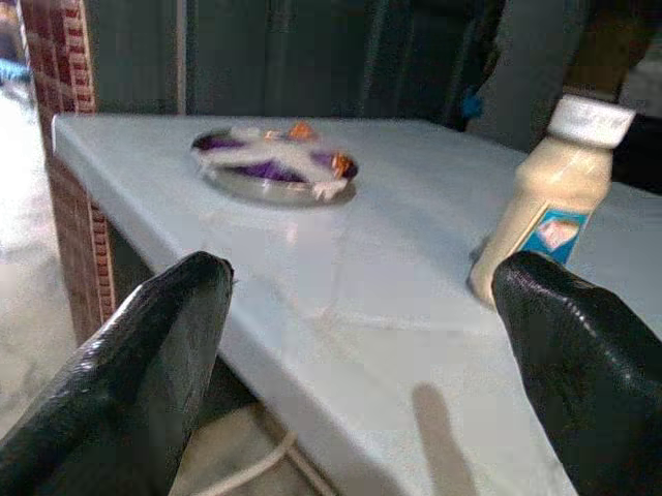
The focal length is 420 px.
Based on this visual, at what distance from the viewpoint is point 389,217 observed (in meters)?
0.416

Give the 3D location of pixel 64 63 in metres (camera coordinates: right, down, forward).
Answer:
(-0.336, -0.230, 0.528)

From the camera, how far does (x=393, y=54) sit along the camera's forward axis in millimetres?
850

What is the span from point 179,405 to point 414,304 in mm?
222

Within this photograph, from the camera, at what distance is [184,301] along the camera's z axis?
0.074 meters

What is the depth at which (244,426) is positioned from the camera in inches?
39.67

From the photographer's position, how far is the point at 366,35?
79.6cm

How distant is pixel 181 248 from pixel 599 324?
27.3 centimetres

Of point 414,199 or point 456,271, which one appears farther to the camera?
point 414,199

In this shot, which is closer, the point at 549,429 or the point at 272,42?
the point at 549,429

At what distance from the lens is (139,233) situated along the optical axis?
340 mm

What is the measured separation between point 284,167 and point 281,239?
91mm

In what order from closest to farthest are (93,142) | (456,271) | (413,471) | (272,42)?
1. (413,471)
2. (456,271)
3. (93,142)
4. (272,42)

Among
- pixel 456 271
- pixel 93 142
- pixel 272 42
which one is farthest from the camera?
pixel 272 42

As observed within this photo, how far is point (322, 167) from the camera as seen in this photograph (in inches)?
16.18

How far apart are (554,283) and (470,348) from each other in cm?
17.4

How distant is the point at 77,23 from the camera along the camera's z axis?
0.496m

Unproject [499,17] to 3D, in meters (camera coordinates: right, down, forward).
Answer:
(0.409, -0.555, 1.014)

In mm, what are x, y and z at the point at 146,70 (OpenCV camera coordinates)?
(-247, -234, 561)

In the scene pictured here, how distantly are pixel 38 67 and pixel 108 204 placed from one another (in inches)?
14.17

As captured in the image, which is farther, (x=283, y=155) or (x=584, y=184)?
(x=283, y=155)

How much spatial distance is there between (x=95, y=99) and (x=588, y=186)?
1.854 ft

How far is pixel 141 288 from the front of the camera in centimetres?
7.6
